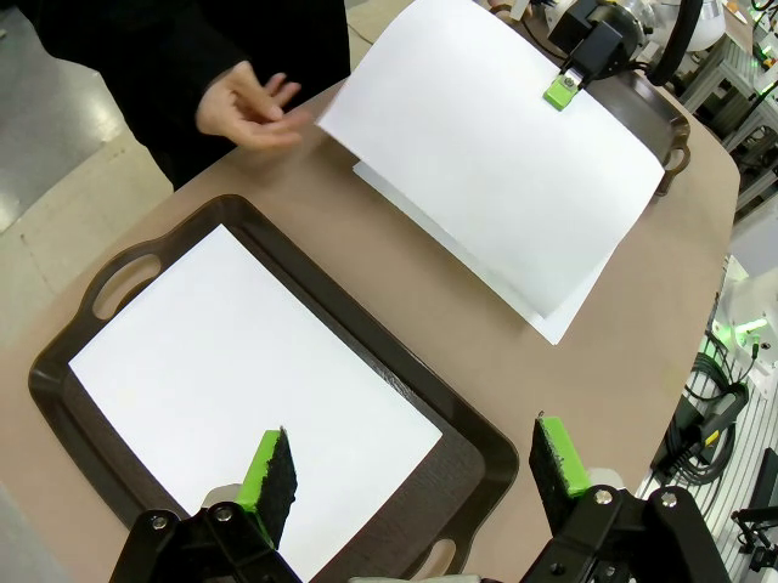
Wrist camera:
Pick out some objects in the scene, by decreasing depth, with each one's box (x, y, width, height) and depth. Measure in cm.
dark brown tray: [514, 17, 176, 180]; 65.2 cm
dark brown tray: [29, 196, 489, 387]; 37.3 cm

